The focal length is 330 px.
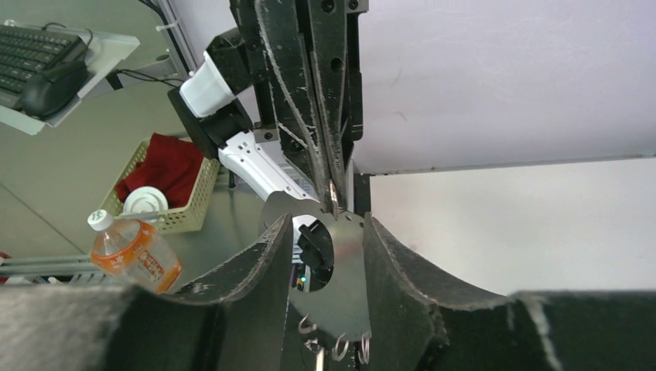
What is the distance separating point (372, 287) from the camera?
0.369 feet

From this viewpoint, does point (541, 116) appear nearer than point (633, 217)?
No

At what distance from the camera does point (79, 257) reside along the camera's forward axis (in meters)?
0.701

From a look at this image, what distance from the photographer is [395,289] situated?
7.7 cm

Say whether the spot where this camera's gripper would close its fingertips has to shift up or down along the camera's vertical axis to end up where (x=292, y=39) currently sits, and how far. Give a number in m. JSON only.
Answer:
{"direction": "up", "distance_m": 0.098}

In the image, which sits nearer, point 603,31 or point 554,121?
point 603,31

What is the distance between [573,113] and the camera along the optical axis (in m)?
0.709

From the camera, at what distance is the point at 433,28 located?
23.73 inches

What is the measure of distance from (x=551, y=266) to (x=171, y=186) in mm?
804

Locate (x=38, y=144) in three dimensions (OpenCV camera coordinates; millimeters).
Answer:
(-977, -136, 1102)

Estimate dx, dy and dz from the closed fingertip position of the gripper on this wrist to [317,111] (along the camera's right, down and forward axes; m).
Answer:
(-0.006, -0.058, 0.034)

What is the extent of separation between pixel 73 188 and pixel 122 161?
29.7 cm

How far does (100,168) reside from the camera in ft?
3.563

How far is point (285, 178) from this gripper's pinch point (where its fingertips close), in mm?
386

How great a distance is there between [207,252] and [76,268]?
0.913ft

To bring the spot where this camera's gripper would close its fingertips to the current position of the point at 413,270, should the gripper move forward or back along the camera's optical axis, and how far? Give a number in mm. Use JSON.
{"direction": "back", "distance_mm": 62}

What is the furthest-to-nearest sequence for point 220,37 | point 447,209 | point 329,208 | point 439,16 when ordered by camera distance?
1. point 447,209
2. point 439,16
3. point 220,37
4. point 329,208

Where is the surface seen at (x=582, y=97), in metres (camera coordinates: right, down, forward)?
(0.521, -0.183, 0.681)

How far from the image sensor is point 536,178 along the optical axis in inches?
28.13

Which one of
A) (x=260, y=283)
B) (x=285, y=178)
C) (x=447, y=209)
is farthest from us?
(x=447, y=209)

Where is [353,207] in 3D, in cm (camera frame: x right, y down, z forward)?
(5.0, 4.8, 72.9)

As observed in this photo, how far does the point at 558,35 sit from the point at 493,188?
0.306m

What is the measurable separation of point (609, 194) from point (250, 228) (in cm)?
73.7

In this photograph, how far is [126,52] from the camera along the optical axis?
493 millimetres

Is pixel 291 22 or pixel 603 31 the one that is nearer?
pixel 291 22

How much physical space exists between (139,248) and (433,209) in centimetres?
55.0

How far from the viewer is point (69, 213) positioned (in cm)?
127.2
